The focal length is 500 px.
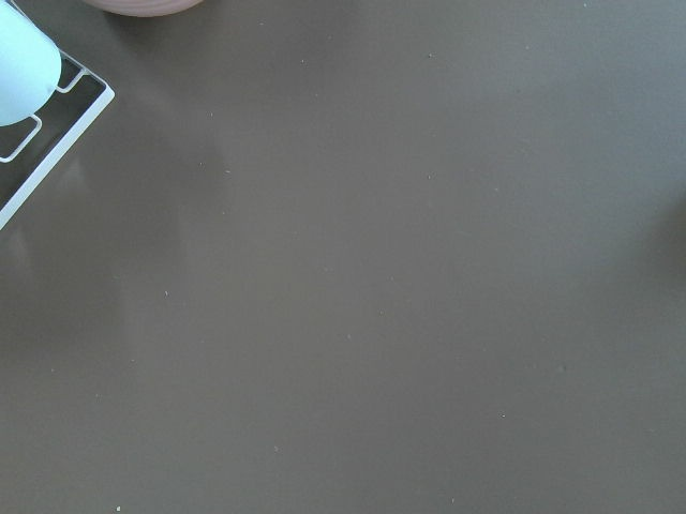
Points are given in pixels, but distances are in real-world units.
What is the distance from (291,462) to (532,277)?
245mm

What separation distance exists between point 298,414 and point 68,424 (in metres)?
0.174

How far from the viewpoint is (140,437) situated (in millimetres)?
379

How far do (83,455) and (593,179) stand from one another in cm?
47.0

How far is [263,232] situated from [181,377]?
5.10 inches

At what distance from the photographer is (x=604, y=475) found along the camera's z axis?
0.399 m

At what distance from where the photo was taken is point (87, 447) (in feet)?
1.230

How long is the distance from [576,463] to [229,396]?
28.1 cm

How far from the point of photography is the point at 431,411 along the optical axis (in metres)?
0.396

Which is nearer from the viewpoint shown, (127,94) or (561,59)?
(127,94)

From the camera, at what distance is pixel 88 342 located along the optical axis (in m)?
0.385

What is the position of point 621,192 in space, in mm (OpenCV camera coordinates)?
(241, -59, 433)

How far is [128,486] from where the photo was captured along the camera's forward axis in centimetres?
37.3

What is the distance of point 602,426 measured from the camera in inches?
15.91

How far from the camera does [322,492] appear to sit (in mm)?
382

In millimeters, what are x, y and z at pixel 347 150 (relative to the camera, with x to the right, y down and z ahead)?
(4, -92, 420)

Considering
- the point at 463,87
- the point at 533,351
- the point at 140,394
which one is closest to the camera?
the point at 140,394

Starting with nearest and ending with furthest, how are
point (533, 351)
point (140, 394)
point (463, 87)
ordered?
point (140, 394), point (533, 351), point (463, 87)

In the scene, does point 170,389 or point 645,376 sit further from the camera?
point 645,376

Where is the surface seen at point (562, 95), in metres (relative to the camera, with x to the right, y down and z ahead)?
(0.194, -0.146, 0.441)

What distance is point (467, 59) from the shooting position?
43.9 cm

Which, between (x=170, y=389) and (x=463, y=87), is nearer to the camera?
(x=170, y=389)

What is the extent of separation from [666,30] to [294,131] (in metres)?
0.358
